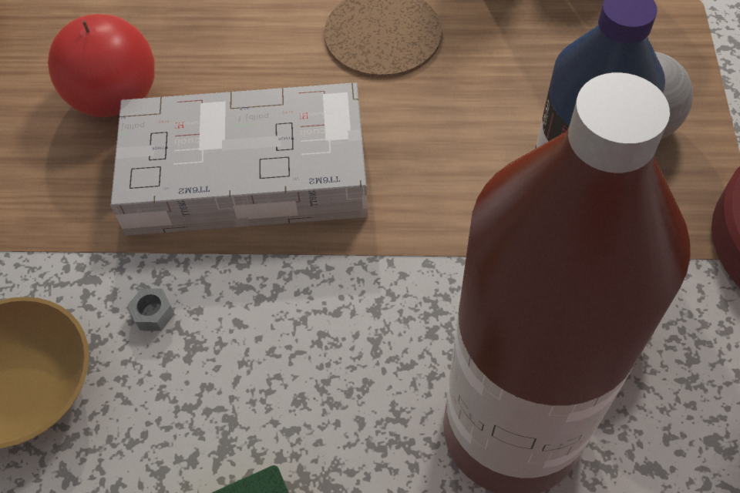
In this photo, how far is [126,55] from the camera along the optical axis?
0.639m

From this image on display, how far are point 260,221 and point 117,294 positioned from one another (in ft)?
0.369

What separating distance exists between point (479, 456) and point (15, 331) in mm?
321

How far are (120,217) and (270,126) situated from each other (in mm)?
125

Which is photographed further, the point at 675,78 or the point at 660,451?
the point at 675,78

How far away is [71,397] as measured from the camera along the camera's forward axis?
0.548 meters

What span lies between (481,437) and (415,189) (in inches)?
9.20

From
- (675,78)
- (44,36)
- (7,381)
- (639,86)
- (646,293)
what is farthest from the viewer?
(44,36)

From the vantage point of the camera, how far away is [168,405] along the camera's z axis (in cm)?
56.1

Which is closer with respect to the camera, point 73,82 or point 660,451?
point 660,451

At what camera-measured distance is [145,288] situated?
1.939 ft

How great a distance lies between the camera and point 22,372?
57.2cm

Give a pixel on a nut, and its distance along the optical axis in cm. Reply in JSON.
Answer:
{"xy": [148, 300], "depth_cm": 59.4}

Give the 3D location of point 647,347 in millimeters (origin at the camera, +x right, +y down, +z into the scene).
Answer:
(185, 67, 574)

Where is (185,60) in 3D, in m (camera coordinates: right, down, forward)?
(-0.154, -0.155, 0.717)

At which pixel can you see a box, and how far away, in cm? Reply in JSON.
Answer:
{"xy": [239, 159], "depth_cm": 61.1}

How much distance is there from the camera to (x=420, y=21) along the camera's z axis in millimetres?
728

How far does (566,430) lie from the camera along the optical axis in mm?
425

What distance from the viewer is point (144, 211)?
1.980 feet
